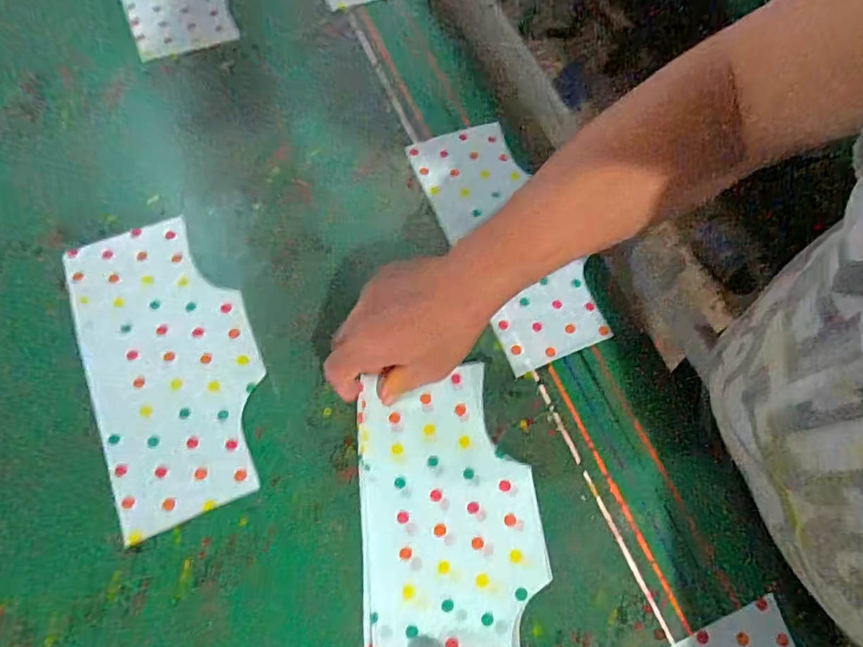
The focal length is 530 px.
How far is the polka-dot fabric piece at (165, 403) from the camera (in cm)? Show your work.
Endpoints: (142, 228), (206, 513)
Physical size ≈ 25.5 cm
Apparent size = √((206 − 142)² + (513 − 228)²) = 292 px
Depth = focal length × physical size / apparent size = 530 × 25.5 / 292 = 46.3 cm
